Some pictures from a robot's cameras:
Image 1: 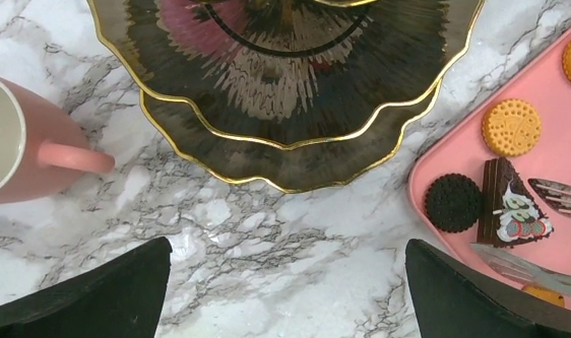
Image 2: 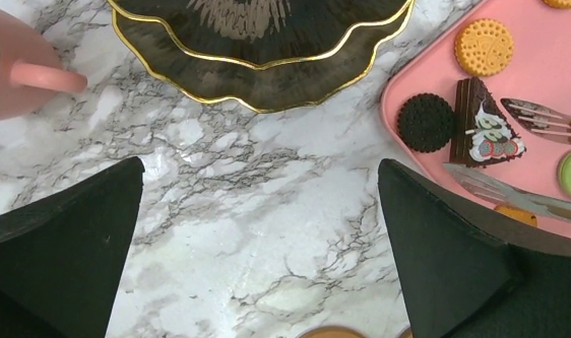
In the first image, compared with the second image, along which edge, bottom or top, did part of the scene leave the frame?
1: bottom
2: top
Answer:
1
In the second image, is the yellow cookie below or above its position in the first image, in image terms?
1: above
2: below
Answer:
1
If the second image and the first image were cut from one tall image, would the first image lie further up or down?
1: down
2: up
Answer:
2
